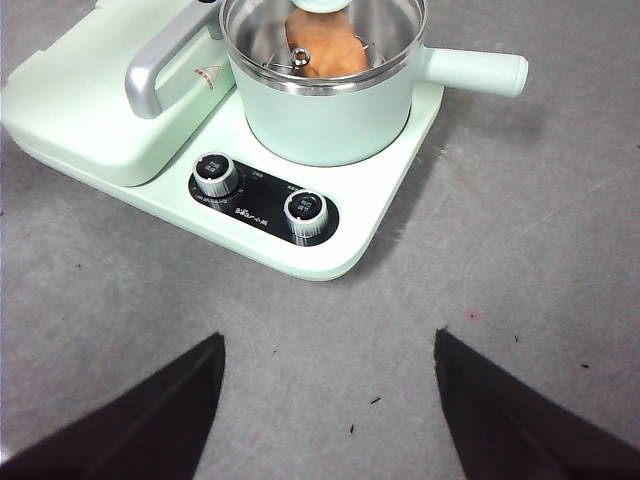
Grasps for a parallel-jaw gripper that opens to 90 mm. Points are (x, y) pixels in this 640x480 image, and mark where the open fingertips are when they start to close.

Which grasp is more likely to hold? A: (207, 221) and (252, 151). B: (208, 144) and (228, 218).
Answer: B

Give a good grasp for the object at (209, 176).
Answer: [[185, 157], [253, 201]]

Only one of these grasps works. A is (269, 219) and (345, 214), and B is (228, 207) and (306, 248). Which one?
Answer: A

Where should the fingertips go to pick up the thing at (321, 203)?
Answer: [[273, 221], [340, 213]]

